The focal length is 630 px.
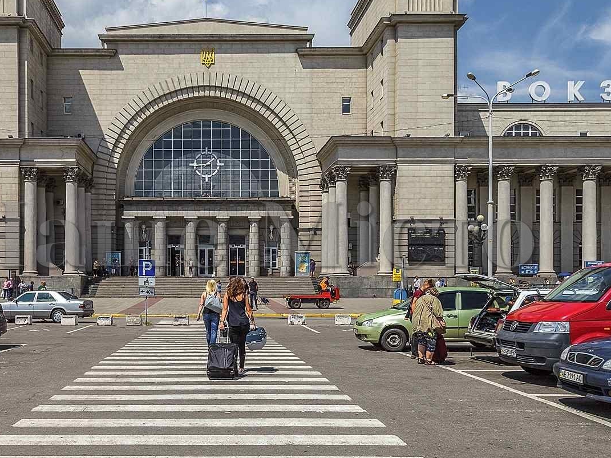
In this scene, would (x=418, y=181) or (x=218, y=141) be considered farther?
(x=218, y=141)

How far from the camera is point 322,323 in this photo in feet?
86.8

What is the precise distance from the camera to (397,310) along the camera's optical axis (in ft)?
55.7

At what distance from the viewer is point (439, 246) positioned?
145 ft

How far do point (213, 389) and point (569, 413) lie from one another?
5.33 metres

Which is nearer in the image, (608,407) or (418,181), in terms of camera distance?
(608,407)

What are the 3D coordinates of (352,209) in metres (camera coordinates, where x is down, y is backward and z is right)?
(-1.47, -48.81, 3.54)

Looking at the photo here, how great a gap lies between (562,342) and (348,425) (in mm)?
4759

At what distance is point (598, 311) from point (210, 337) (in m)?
6.74

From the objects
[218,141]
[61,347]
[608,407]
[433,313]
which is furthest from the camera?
[218,141]

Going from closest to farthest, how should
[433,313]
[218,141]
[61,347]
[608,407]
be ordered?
1. [608,407]
2. [433,313]
3. [61,347]
4. [218,141]

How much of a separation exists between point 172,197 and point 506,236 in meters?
25.5

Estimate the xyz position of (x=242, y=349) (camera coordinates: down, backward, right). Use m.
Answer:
(2.26, -11.81, -1.19)

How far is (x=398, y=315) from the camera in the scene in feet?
54.3

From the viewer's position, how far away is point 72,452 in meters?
6.64

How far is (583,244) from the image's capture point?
47063 millimetres

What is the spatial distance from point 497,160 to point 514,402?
3774 centimetres

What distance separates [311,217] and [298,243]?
2.43 meters

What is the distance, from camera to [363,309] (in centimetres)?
3362

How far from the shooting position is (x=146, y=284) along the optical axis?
23554 mm

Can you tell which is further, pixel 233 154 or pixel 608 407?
pixel 233 154

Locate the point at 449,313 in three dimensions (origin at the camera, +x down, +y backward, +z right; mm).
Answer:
(2159, -16562, 3642)

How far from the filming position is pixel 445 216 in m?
44.7
